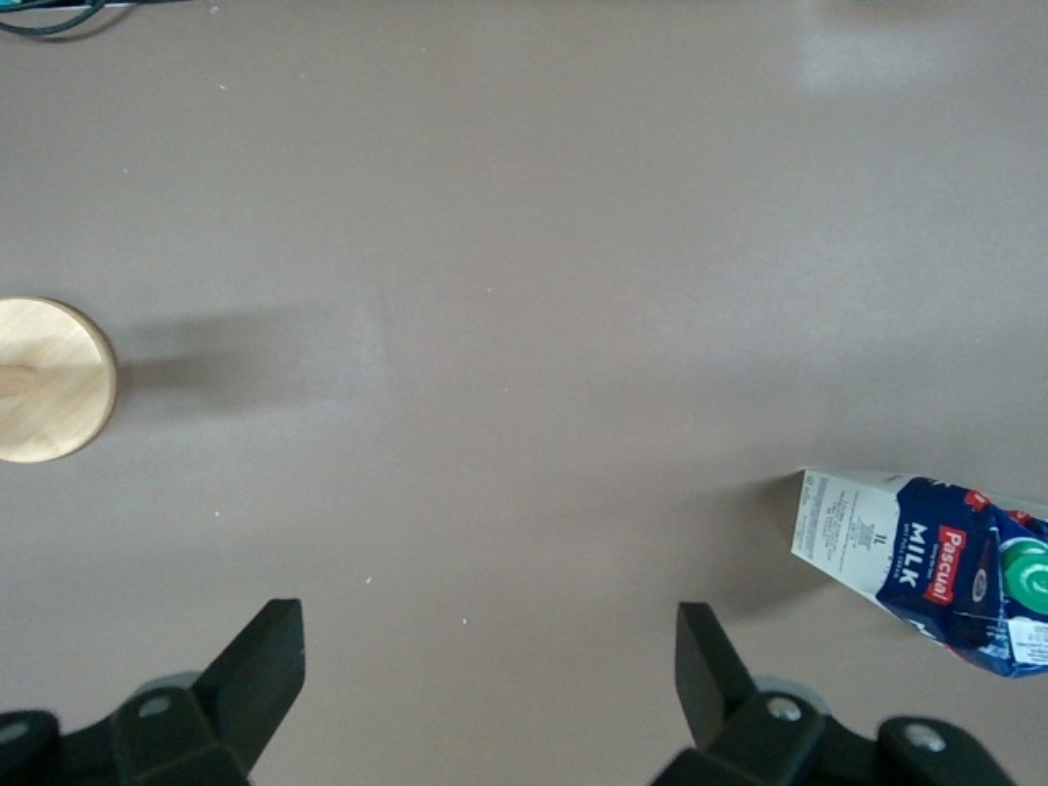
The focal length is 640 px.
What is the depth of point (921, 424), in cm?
51.7
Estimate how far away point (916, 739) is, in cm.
9.6
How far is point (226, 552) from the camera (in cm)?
49.8
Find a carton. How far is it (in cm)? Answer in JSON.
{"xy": [934, 552], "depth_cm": 37.0}
